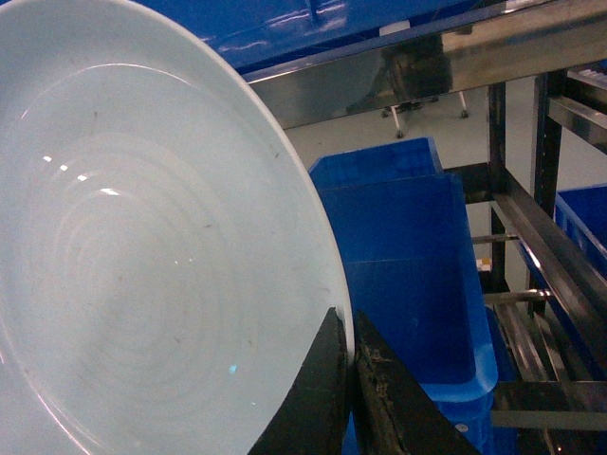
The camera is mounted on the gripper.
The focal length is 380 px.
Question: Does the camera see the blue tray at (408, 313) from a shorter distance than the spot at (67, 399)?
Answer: No.

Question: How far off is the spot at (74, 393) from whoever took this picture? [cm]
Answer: 15.0 cm.

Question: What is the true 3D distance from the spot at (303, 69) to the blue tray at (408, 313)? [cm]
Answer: Around 44.7 cm.

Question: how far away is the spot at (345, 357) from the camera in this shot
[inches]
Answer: Approximately 3.3 in.

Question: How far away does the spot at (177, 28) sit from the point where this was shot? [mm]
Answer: Maybe 85 mm.

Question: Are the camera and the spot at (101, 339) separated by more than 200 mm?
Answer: No.

